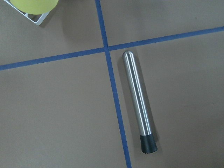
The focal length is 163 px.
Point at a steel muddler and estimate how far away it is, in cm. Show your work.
Position in the image: (138, 105)
Opposite edges: (125, 51), (150, 152)
Size in pixels = √((150 - 125)² + (152 - 51)²) = 104 px
True size ≈ 21.0 cm
Distance = focal length · true size / size in pixels = 163 · 21.0 / 104 = 32.9 cm
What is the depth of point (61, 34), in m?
0.338
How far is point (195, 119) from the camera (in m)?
0.353
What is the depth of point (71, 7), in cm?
33.9
